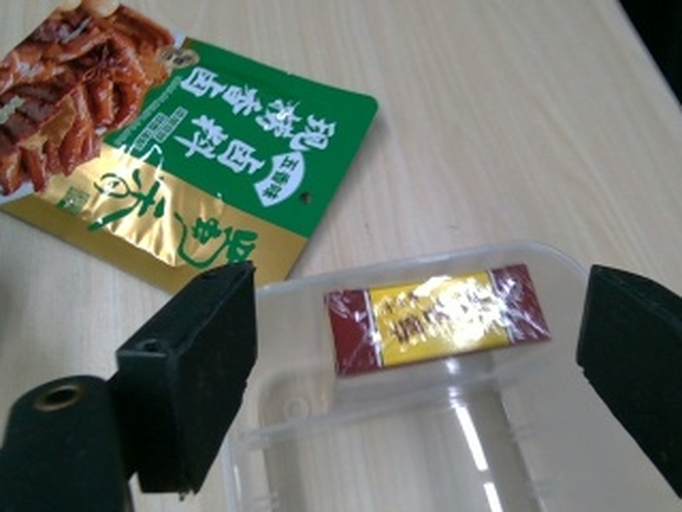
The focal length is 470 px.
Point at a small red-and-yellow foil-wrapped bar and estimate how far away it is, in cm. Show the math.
Position in the image: (437, 318)
Endpoints: (336, 335), (538, 302)
Span in the image = √((538 - 336)² + (335 - 302)²) = 205 px
True span ≈ 5.6 cm
Distance from the camera = focal length × true span / span in the image = 470 × 5.6 / 205 = 12.8 cm
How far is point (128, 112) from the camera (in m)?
0.275
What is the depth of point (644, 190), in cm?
31.4
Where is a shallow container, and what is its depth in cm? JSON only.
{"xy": [563, 293], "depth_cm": 18.2}
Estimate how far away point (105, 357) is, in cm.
22.8
